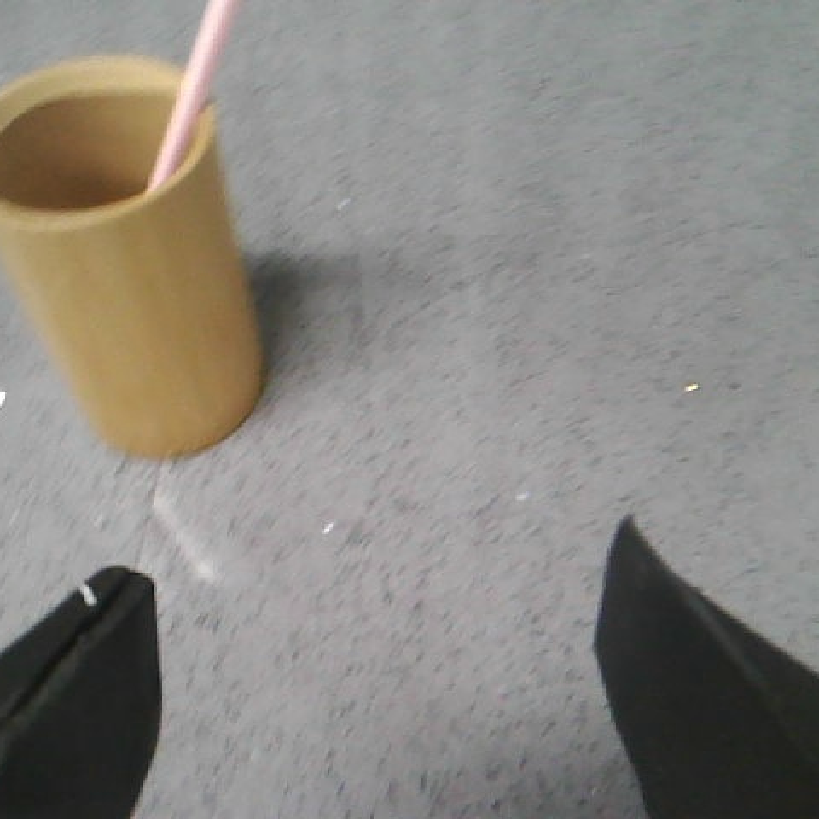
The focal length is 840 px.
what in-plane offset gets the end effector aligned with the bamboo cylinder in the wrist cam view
left 0.076m; up 0.006m
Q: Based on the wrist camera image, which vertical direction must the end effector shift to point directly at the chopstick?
up
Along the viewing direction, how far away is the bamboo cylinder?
roughly 0.269m
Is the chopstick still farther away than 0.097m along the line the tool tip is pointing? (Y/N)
Y
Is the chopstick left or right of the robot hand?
left
